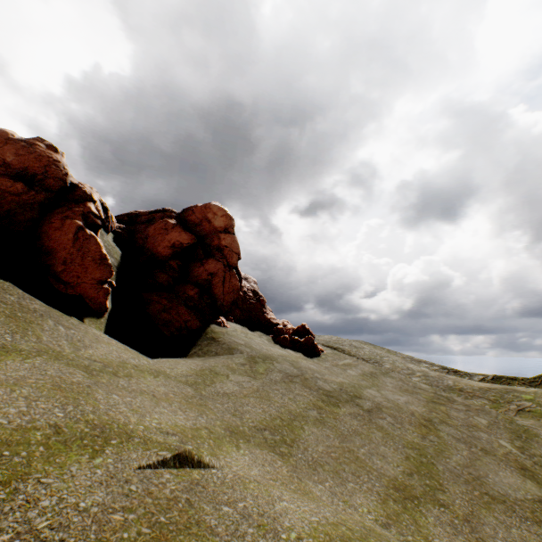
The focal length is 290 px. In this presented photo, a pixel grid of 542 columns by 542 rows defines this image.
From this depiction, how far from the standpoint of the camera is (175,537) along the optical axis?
10.3 feet

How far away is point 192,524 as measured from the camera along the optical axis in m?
3.39

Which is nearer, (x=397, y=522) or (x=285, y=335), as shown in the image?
(x=397, y=522)

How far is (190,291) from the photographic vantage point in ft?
53.8

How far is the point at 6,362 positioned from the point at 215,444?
13.9 feet

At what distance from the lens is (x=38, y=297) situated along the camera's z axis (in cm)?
835

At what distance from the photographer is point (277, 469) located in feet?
19.7

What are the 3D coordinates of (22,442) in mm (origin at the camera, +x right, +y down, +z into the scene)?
(-3077, 2128, 3522)

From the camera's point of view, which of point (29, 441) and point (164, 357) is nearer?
point (29, 441)

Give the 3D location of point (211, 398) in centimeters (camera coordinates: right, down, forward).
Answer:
(-174, 371, 837)

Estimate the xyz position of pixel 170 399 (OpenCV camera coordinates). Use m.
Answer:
(-2.43, 3.12, 6.92)

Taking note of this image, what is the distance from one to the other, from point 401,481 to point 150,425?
265 inches

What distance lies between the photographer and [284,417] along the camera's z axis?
346 inches

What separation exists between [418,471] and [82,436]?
29.4 ft

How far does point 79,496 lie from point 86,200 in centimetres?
1053

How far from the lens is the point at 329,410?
1048 centimetres

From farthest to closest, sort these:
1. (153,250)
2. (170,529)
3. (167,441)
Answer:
(153,250) > (167,441) > (170,529)

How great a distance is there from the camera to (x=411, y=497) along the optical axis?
7.14 meters

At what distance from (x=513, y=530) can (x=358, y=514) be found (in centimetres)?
477

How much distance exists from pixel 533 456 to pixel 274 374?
10.4 m

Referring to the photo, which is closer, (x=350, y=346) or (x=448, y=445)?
(x=448, y=445)

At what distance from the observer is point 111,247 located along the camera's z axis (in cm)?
1415

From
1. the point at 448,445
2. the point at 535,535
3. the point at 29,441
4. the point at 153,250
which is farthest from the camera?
the point at 153,250
